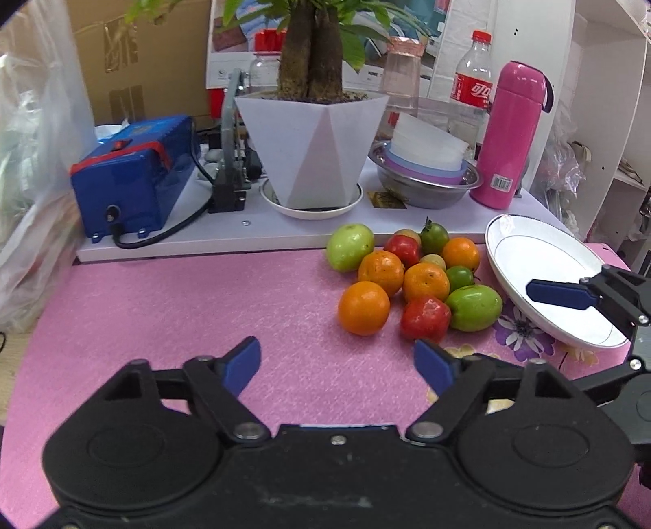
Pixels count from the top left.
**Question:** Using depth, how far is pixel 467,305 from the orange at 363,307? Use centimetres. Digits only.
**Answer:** 7.9

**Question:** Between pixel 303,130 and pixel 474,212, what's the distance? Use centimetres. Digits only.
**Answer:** 24.7

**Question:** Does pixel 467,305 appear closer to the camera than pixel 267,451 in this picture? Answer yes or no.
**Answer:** no

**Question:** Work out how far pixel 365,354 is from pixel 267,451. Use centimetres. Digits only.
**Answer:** 16.2

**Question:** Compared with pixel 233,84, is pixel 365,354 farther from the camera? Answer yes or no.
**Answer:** no

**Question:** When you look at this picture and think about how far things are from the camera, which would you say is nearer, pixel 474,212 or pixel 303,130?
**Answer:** pixel 303,130

